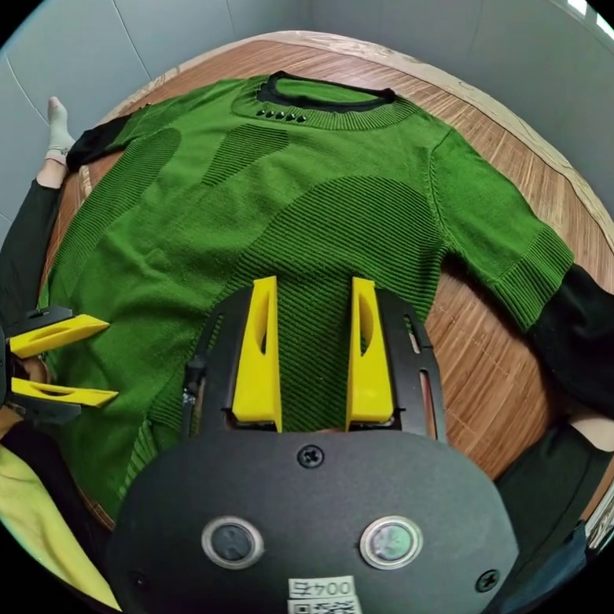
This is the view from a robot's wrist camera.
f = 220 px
distance camera the spot at pixel (135, 270)
In cm, please. Number only. 21.5
In this image, which is closer: the spot at pixel (500, 401) or the spot at pixel (351, 134)? spot at pixel (500, 401)
From where this photo was taken, how far away is the spot at pixel (244, 214) (cm)? Number only. 22.5
Determine the additional camera distance of the spot at pixel (489, 136) over the spot at pixel (461, 340). In cm, please. Number only. 5.6
What's the straight distance from the spot at pixel (489, 136) over to the spot at pixel (500, 401) (cm)? Number only. 44.5
camera to the spot at pixel (181, 204) distance pls
In cm, please. Number only. 23.7
